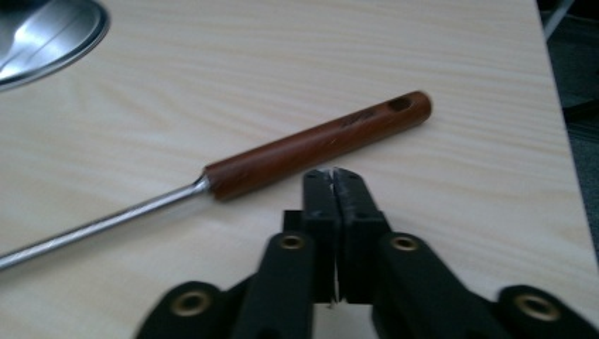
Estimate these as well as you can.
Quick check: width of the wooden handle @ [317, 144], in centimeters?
1.7 centimeters.

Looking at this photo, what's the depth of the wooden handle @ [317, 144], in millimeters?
148 millimeters.

